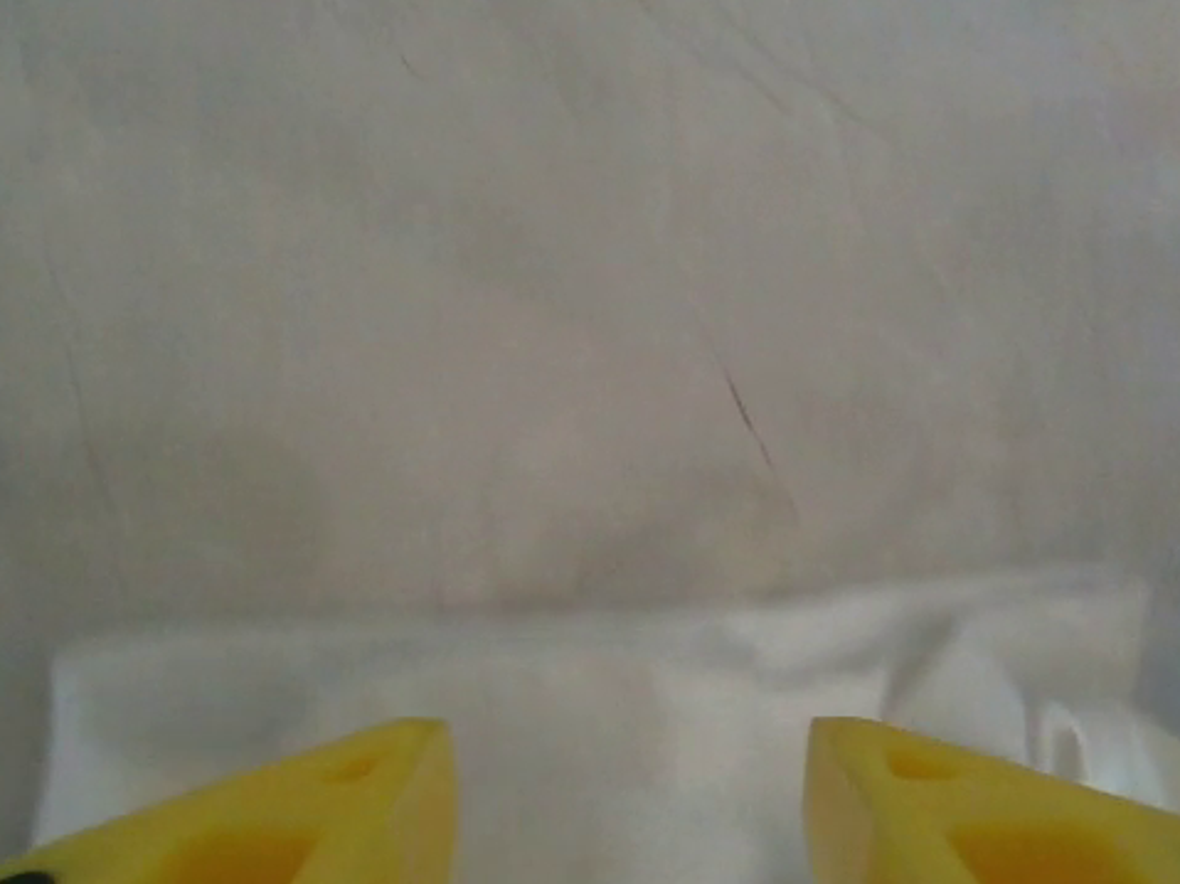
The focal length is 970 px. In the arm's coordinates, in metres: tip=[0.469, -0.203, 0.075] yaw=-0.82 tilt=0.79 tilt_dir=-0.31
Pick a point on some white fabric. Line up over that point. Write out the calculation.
White fabric: at (631, 747)
Spot straight below the gripper: (388, 642)
Offset right in the picture ≈ 0.043 m
Offset up in the picture ≈ -0.028 m
Picture right, in the arm's axes = (cos(yaw), sin(yaw)) = (cos(-0.82), sin(-0.82)) = (0.682, -0.731)
Picture up, in the arm's axes = (-sin(yaw), cos(yaw)) = (0.731, 0.682)
Move = offset right * picture right + offset up * picture up = 0.043 * (0.682, -0.731) + (-0.028) * (0.731, 0.682) = (0.009, -0.051) m
Goal = tip + move = (0.469, -0.203) + (0.009, -0.051) = (0.478, -0.254) m
Distance to move = sqrt(0.009^2 + (-0.051)^2) = 0.052 m
Already lined up (within 0.02 m)? 0.052 >= 0.02, so no
